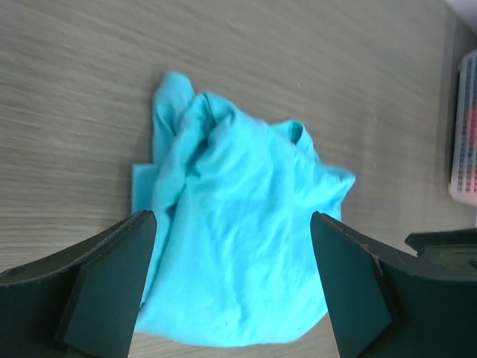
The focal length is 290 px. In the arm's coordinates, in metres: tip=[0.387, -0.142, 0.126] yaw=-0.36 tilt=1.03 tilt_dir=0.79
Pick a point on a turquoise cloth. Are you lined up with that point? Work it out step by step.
Turquoise cloth: pixel (234, 184)
Spot straight below the gripper: (175, 207)
Gap right in the image ≈ 0.050 m
Gap up in the image ≈ 0.017 m
Image right, in the arm's axes = (cos(yaw), sin(yaw)) = (cos(-0.36), sin(-0.36)) = (0.936, -0.352)
Image up, in the arm's axes = (-sin(yaw), cos(yaw)) = (0.352, 0.936)
Move = gap right × image right + gap up × image up = 0.050 × (0.936, -0.352) + 0.017 × (0.352, 0.936) = (0.053, -0.002) m
New position = tip + move = (0.387, -0.142) + (0.053, -0.002) = (0.440, -0.144) m
Distance to move = √(0.053² + (-0.002)²) = 0.053 m
Lined up (within 0.02 m)? 0.053 ≥ 0.02, so no
